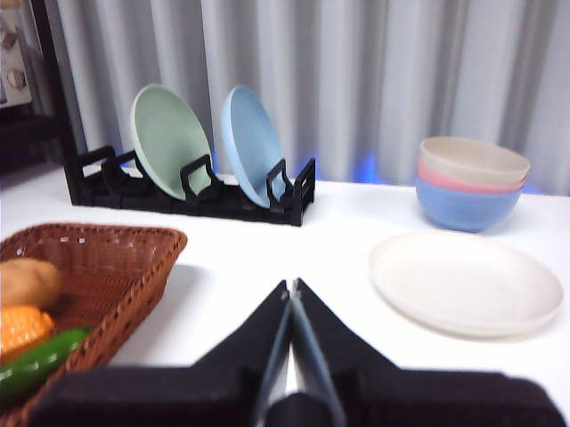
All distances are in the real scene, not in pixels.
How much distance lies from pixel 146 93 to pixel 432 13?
1.566ft

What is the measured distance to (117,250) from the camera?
1.504ft

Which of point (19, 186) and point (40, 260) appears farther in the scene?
point (19, 186)

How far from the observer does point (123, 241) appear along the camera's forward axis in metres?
0.457

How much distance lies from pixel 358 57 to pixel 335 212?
0.925 ft

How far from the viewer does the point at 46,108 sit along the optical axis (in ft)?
2.837

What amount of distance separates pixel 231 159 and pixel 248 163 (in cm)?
9.0

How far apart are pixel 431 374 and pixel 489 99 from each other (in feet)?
2.421

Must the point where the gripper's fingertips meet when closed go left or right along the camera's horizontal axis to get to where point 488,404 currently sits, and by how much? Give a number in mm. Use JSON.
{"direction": "right", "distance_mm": 25}

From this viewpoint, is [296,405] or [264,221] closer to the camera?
[296,405]

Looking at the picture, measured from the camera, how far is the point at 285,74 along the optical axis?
733mm

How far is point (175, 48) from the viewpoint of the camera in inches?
29.89

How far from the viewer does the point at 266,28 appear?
2.355 feet

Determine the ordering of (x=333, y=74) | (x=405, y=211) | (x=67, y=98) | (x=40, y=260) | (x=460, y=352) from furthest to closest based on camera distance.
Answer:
(x=67, y=98), (x=333, y=74), (x=405, y=211), (x=40, y=260), (x=460, y=352)

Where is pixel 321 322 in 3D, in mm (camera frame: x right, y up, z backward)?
(7, -27, -98)

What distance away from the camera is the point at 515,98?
699 millimetres

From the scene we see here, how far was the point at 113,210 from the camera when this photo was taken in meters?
0.672

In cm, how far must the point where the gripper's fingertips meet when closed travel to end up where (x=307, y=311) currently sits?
2.0

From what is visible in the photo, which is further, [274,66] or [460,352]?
[274,66]

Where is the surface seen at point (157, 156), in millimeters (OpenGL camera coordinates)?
(-213, 89, -636)

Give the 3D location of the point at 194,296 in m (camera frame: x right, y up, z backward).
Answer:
(-0.109, -0.094, -0.449)

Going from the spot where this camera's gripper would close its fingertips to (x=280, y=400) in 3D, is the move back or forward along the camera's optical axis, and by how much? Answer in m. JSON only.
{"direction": "back", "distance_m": 0.033}

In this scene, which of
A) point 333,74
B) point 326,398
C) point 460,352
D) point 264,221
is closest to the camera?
point 326,398

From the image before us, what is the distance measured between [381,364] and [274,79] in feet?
2.384

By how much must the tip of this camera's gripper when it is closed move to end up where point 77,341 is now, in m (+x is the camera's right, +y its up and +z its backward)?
(-0.168, -0.071, -0.192)

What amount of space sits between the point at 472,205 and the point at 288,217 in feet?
0.861

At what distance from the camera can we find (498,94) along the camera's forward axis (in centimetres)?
68.0
